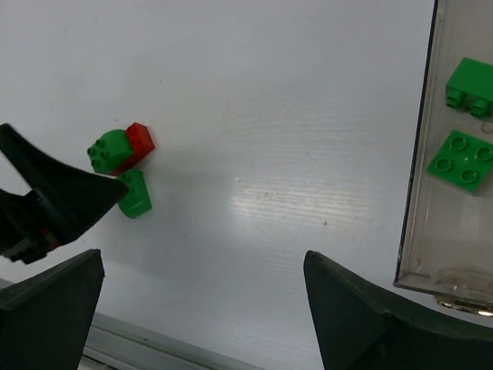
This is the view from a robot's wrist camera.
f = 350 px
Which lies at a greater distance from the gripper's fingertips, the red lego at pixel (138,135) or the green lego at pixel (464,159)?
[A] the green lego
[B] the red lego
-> B
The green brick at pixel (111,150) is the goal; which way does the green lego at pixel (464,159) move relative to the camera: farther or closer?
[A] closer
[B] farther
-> B
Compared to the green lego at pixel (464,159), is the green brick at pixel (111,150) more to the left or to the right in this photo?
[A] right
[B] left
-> B
